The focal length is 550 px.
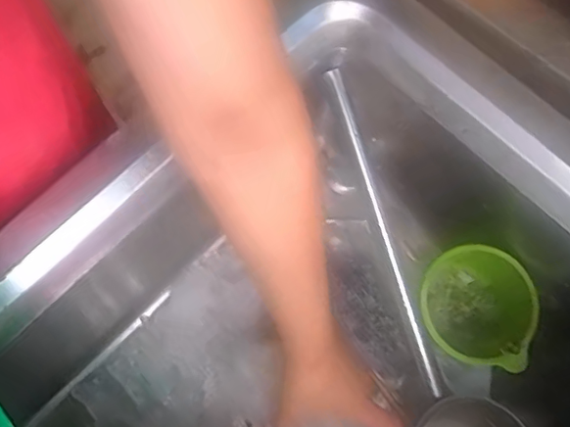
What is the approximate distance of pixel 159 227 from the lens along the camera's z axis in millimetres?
639

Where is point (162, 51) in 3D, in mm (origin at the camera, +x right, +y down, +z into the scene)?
(-55, -72, 246)

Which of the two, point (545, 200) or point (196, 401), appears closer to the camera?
point (545, 200)

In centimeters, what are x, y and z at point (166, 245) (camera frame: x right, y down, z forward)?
(-13.6, 3.7, 63.5)

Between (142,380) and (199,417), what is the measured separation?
0.238 ft

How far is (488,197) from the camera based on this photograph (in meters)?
0.498

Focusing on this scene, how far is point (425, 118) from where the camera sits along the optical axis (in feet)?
1.588

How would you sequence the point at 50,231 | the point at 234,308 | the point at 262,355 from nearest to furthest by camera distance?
the point at 50,231, the point at 262,355, the point at 234,308

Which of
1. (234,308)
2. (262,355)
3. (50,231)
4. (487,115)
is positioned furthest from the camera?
(234,308)

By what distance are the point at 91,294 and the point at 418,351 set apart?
1.175 feet

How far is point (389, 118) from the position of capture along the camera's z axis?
20.62 inches

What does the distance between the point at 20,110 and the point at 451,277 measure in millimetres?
463

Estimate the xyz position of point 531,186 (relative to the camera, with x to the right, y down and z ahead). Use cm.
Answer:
(20.4, -2.2, 45.7)

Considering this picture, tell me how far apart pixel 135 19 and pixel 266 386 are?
1.265 feet

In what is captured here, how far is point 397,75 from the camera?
48.4cm

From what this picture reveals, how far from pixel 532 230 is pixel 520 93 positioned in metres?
0.120

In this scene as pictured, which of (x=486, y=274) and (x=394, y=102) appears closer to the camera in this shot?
(x=394, y=102)

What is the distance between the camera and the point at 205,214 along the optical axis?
0.635 metres

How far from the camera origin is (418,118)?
491 mm

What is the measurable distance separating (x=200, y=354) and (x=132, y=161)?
0.821 feet

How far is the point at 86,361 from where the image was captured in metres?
0.587

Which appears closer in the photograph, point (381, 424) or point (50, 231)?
point (50, 231)

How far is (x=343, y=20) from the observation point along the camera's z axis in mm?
490
